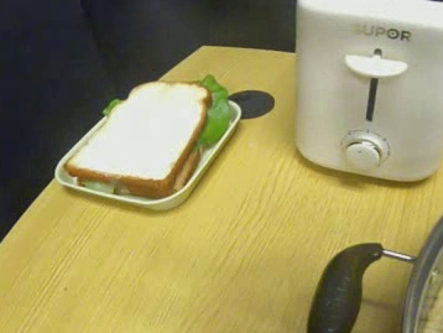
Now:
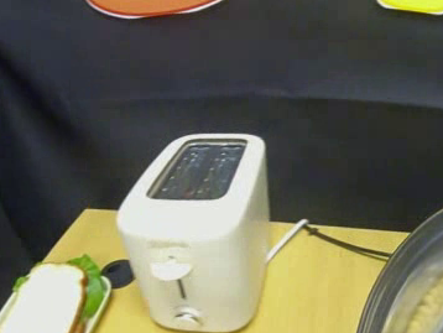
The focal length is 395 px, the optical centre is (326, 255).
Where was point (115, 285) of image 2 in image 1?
[246, 114]
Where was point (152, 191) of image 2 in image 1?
out of view
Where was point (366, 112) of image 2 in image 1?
out of view
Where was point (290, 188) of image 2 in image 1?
out of view
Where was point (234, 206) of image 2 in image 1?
out of view
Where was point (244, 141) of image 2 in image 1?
out of view
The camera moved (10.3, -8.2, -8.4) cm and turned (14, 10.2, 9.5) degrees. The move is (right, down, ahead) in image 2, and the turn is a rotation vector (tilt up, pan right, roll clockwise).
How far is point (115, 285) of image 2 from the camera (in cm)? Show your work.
In image 1: (246, 114)
Lens distortion: too large to triangulate
Depth by eye ~ 44.3 cm
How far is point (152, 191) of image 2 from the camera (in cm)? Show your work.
In image 1: out of view, so can't triangulate
Depth by eye ~ 34.8 cm
